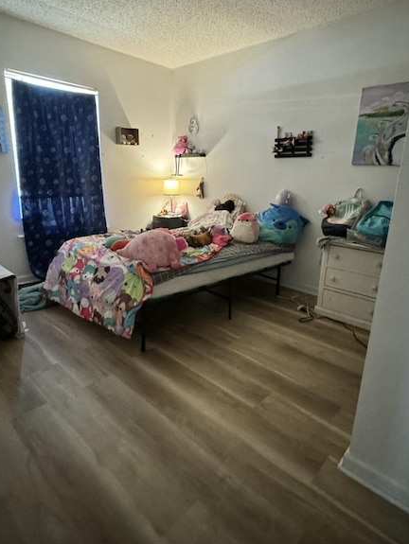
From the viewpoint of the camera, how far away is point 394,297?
45.0 inches

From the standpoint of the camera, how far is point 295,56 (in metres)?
3.12

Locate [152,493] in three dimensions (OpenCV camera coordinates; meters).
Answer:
(-0.21, 0.89, 1.30)

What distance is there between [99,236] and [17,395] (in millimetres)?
1498

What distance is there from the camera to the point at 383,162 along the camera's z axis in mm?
2745

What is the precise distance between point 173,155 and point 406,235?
4.02 meters

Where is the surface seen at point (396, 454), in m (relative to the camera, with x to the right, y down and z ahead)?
(0.76, 0.72, 1.26)

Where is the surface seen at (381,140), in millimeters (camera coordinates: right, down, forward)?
(1585, -1189, 2741)

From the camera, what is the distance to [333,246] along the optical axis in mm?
2753

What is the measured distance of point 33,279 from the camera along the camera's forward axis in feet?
11.6

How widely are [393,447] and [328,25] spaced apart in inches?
137

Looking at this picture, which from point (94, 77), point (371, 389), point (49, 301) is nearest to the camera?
point (371, 389)

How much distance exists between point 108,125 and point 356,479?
162 inches

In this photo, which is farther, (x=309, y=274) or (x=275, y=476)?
(x=309, y=274)

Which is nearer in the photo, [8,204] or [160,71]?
[8,204]

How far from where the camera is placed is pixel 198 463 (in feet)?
4.69

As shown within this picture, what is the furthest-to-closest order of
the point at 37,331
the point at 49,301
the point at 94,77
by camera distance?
the point at 94,77 > the point at 49,301 > the point at 37,331

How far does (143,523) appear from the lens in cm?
120

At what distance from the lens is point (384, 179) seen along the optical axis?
2.79 metres

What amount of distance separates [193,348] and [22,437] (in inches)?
44.6

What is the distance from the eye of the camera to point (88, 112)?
3597mm

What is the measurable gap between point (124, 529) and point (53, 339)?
1.55 meters

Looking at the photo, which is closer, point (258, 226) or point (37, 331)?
point (37, 331)
